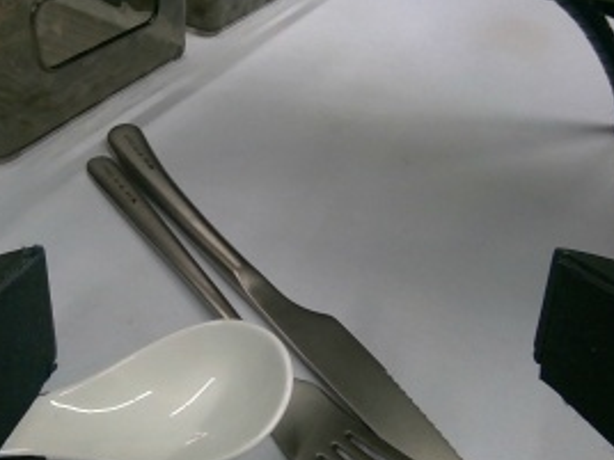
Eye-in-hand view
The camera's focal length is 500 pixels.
When you look at this picture and think about how far things are from the camera, which would you say is nearer, pixel (x=420, y=234) or pixel (x=596, y=204)? -> pixel (x=420, y=234)
Depth reading at pixel (x=502, y=83)? Round it. Write numbers in words. -> thirty-six centimetres
What's the camera depth reading for pixel (x=601, y=177)? Round it. Write numbers in words. -> twenty-nine centimetres
In this picture, how far from the camera is pixel (x=491, y=133)? Round it. Write numbers in words. -> thirty-one centimetres
What depth would a depth sensor at the camera report for pixel (x=266, y=241)? Round it. Write numbers in words. -> twenty-one centimetres
